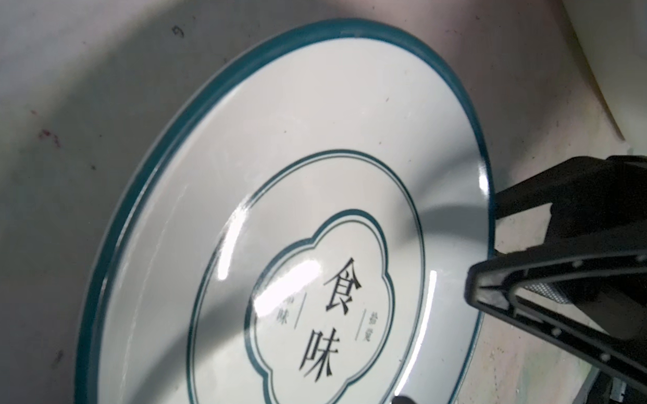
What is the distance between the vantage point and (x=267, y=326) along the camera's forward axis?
0.374 feet

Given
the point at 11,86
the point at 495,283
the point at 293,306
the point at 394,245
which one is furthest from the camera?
the point at 495,283

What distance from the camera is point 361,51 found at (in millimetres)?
107

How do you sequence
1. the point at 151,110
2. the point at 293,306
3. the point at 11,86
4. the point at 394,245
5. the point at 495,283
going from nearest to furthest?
1. the point at 11,86
2. the point at 151,110
3. the point at 293,306
4. the point at 394,245
5. the point at 495,283

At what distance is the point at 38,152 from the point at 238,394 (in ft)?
0.286

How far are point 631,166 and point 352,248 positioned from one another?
0.452 feet

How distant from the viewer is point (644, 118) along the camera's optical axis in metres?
0.304

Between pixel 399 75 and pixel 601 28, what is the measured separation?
17.3 cm

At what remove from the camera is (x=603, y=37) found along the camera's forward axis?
9.38 inches

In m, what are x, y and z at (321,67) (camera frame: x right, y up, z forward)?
(-0.002, 0.035, 0.099)

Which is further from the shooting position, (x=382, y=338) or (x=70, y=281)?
(x=382, y=338)

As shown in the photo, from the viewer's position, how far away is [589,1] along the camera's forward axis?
0.711 ft

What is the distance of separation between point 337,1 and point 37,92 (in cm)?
9.9

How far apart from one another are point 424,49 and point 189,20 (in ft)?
0.259

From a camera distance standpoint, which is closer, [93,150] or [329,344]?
[93,150]

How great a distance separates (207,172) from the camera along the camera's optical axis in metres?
0.081

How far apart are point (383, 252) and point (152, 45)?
0.112 m

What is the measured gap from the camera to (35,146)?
0.067m

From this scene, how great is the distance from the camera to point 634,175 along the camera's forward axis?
189 mm

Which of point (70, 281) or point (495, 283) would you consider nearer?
point (70, 281)

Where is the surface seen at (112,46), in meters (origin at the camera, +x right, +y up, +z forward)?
(-0.051, 0.035, 0.075)

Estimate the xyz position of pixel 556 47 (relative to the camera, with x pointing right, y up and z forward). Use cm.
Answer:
(14.0, 9.1, 25.7)

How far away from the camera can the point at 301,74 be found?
9.5 centimetres
